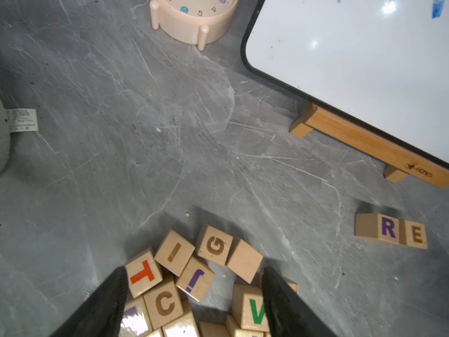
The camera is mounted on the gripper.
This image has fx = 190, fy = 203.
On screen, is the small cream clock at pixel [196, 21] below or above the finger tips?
above
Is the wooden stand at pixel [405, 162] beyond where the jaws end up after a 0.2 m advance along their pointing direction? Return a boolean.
false
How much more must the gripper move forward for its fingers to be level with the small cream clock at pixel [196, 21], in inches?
9.0 in
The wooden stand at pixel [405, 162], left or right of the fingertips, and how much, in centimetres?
24.6 cm right
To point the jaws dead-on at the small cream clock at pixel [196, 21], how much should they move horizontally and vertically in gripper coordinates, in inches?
0.1 in left, 5.4 in up
